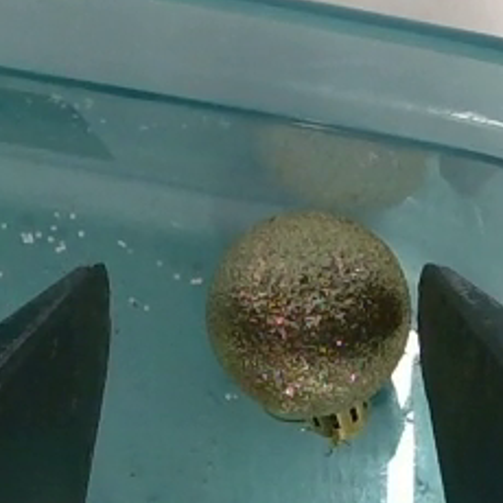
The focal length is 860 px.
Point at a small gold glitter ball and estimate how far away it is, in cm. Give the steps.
Pixel: (309, 316)
Opposite edges: (237, 241), (381, 384)
Size in pixels = sqrt((381 - 237)**2 + (384 - 241)**2) = 203 px
Real size ~ 3.6 cm
Distance from the camera = focal length * real size / size in pixels = 860 * 3.6 / 203 = 15.3 cm
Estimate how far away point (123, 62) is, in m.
0.10
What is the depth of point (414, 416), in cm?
18.2
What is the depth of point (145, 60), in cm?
10.1
